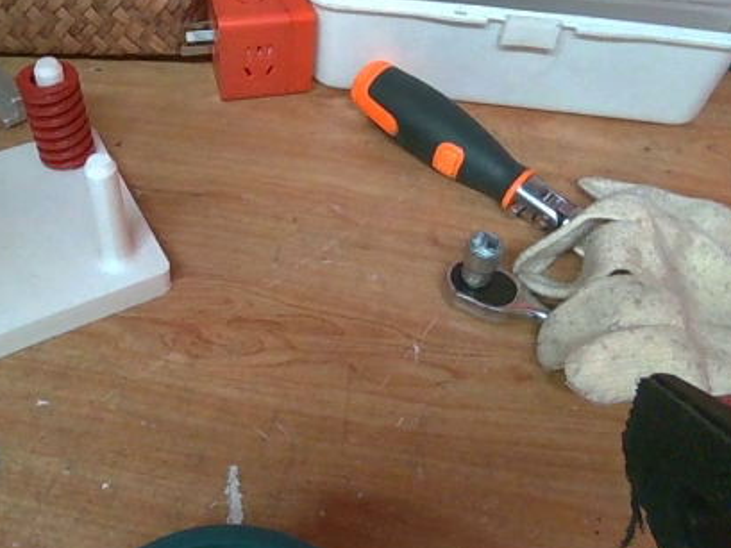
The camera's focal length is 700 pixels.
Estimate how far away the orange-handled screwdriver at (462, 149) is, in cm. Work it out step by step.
True size ~ 3.3 cm
Opposite edges: (444, 174), (480, 125)
Apparent size = sqrt((480 - 444)**2 + (174 - 125)**2) = 61 px
Depth = focal length * true size / apparent size = 700 * 3.3 / 61 = 37.9 cm
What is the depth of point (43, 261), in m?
0.323
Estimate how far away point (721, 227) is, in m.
0.356
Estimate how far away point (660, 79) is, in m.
0.415
